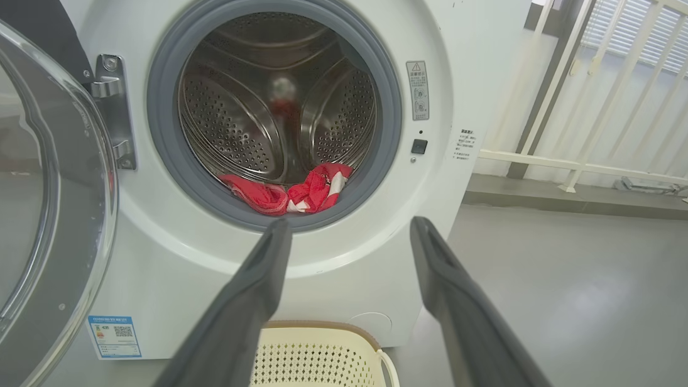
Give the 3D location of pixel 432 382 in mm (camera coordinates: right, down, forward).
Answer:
(190, 406, 631)

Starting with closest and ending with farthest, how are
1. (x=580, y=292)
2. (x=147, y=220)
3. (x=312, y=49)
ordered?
(x=147, y=220) < (x=312, y=49) < (x=580, y=292)

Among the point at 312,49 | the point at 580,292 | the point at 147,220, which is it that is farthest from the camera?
the point at 580,292

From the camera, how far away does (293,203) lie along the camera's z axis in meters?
0.520

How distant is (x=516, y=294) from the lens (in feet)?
3.099

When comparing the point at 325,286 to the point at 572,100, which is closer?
the point at 325,286

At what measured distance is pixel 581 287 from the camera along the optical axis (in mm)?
1018

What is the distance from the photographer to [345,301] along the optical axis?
1.873ft

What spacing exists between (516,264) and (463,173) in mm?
807

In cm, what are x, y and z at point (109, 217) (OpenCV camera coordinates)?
(-20.6, 2.1, 26.6)

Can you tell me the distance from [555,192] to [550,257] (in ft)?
2.112

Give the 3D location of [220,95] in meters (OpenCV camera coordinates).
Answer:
(-0.300, -0.238, 0.750)

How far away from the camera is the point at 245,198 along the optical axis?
0.510m

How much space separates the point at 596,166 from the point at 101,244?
2.134 metres

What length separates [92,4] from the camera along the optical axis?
0.320m

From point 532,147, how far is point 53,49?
1.876 meters

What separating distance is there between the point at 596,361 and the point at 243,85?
113.4 centimetres

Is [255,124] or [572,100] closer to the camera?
[255,124]

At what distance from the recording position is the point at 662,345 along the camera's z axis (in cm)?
80.5

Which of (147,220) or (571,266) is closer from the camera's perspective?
(147,220)

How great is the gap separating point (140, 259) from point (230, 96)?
0.448 metres

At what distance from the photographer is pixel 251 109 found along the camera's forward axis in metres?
0.773

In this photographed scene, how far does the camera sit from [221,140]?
0.799 meters
